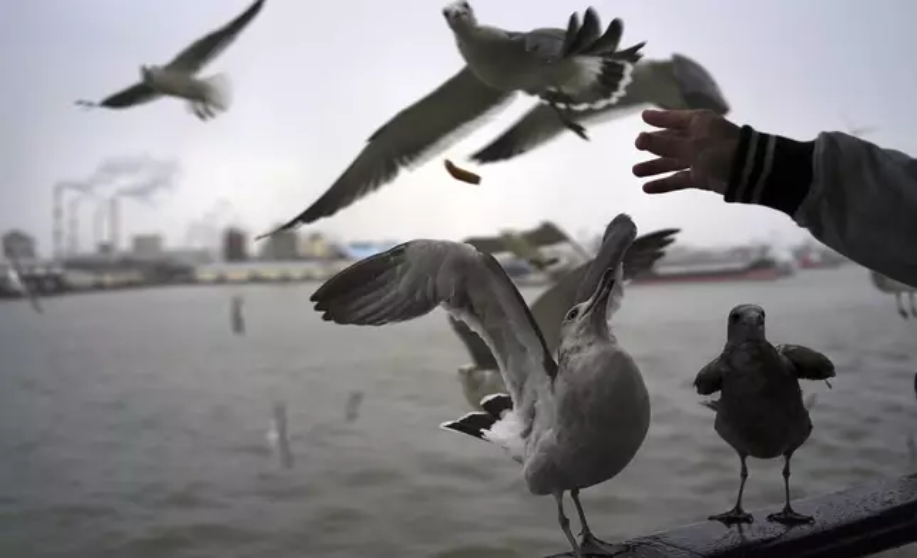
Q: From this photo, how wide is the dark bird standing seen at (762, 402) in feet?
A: approx. 0.7 feet
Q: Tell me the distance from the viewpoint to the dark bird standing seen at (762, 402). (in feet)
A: approx. 6.7 feet
